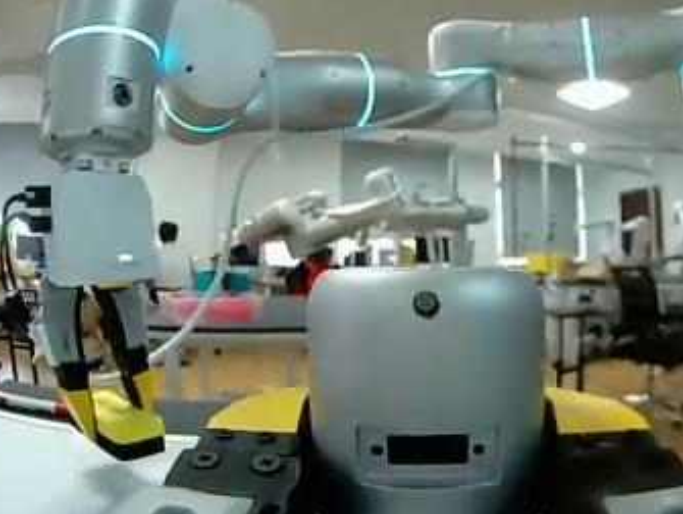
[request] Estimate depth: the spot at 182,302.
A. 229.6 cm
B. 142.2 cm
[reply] B. 142.2 cm
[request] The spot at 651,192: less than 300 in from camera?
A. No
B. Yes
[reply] B. Yes
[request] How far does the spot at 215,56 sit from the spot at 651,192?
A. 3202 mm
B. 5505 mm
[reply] B. 5505 mm
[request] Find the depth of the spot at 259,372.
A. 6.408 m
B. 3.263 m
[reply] B. 3.263 m
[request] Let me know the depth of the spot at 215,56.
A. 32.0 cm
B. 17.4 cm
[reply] A. 32.0 cm
